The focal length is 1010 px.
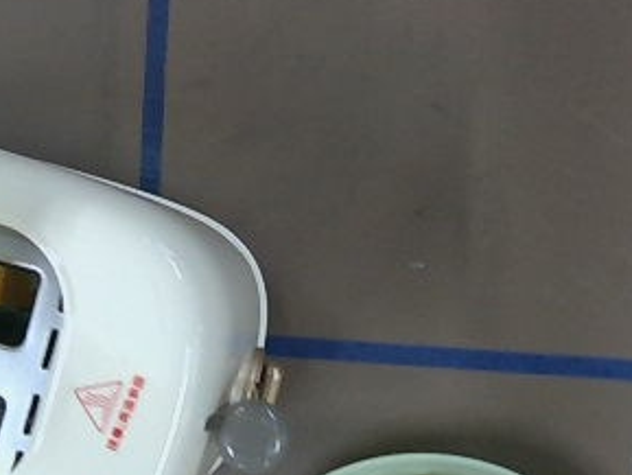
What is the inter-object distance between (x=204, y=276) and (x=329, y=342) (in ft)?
0.53

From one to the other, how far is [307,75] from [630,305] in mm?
181

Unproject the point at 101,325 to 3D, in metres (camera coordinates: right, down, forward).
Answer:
(-0.067, 0.027, 0.312)

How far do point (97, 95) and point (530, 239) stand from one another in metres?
0.21

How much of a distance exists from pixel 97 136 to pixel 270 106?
83mm

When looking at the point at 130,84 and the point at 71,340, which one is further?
the point at 130,84

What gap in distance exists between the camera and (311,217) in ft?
1.55

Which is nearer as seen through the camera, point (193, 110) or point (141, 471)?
point (141, 471)

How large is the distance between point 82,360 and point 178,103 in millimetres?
189

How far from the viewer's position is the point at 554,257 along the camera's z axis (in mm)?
468

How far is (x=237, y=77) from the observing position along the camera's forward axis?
47.1cm

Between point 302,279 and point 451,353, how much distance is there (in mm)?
77

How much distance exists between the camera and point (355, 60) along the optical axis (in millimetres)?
468

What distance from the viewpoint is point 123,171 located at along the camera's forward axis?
475mm

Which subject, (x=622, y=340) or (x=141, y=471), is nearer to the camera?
(x=141, y=471)

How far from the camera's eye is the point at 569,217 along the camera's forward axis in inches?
18.39

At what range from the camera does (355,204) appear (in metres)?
0.47

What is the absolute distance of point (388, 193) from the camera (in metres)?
0.47

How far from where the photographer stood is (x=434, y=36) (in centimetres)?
46.6

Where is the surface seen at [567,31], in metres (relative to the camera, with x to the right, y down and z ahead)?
(0.112, -0.092, 0.464)

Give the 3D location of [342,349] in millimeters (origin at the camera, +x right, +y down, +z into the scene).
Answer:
(12, 53, 474)
